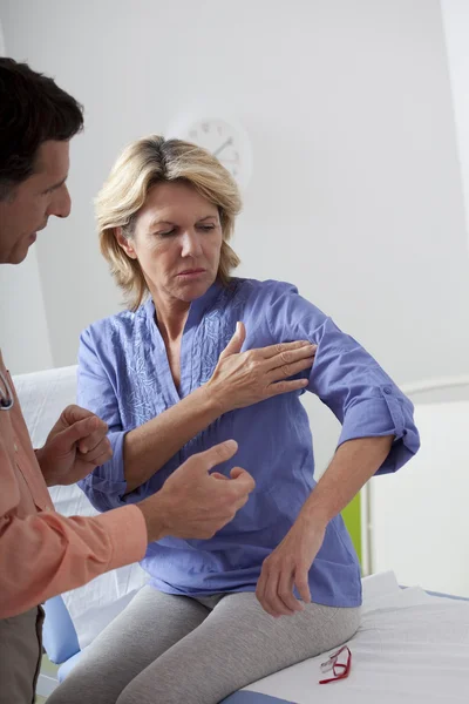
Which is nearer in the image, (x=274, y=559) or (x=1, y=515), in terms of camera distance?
(x=1, y=515)

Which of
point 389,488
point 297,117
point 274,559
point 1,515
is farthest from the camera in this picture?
point 297,117

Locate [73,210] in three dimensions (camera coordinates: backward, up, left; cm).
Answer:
(-366, 58, 66)

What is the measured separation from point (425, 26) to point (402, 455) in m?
2.37

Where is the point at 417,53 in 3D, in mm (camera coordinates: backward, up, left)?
(-3354, 1118, -687)

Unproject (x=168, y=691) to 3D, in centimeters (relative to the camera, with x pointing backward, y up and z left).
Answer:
(-136, -51, 10)

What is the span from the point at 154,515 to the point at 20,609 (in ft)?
0.71

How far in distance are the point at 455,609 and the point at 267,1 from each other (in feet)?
8.37

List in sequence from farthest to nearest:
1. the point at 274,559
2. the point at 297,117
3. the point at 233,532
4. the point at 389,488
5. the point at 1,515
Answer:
the point at 297,117, the point at 389,488, the point at 233,532, the point at 274,559, the point at 1,515

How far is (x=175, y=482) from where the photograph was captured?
48.9 inches

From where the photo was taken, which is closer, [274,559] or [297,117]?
[274,559]

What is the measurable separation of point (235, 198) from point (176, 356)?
33cm

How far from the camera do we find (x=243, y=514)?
1.58 meters

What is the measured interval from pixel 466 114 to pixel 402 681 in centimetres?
237

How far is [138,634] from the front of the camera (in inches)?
61.6

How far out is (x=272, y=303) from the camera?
1674 mm

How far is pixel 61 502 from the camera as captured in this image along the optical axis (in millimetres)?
2156

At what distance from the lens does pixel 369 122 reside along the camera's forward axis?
11.2ft

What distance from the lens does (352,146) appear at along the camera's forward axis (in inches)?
136

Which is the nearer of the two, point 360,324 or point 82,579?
point 82,579

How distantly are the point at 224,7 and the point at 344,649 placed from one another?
270 centimetres

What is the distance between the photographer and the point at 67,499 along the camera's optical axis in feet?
7.09

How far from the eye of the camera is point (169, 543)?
5.44ft
